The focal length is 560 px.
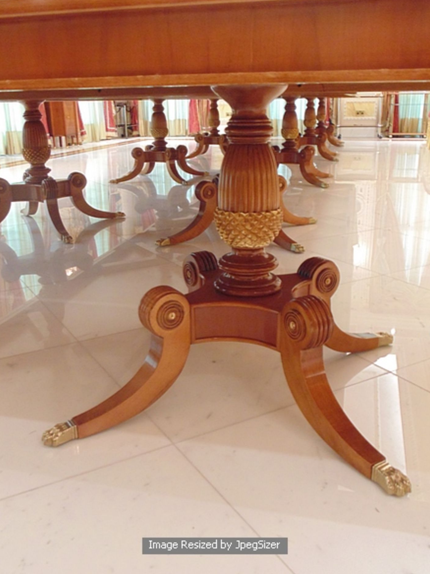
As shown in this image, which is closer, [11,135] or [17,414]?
[17,414]

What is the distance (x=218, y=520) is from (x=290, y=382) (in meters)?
0.28

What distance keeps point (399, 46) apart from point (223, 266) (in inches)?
22.5

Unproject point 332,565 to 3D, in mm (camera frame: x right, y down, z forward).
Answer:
(142, 337, 677)

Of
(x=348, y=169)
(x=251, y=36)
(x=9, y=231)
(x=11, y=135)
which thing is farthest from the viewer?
(x=11, y=135)

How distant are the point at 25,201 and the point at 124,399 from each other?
2379 mm

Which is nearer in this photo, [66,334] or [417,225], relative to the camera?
[66,334]

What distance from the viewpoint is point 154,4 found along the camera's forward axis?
63 cm

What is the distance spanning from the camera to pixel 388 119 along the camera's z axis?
833 centimetres

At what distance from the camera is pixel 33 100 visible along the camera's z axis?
7.41 ft

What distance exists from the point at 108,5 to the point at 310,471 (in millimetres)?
690

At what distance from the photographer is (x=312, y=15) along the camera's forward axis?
2.01ft

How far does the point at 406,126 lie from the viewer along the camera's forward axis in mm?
8389

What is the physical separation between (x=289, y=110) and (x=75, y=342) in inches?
115

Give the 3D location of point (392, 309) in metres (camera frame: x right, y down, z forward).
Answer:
(0.48, 0.06, 1.51)

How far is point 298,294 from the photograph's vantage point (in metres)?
1.08

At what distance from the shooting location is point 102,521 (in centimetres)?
75

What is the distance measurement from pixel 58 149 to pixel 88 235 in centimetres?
450

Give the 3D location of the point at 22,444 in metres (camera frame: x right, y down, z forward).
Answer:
(-0.32, 0.26, 0.93)

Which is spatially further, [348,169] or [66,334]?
[348,169]

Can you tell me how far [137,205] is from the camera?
310 centimetres

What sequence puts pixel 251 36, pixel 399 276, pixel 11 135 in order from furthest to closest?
1. pixel 11 135
2. pixel 399 276
3. pixel 251 36

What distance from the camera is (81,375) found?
1.16 metres
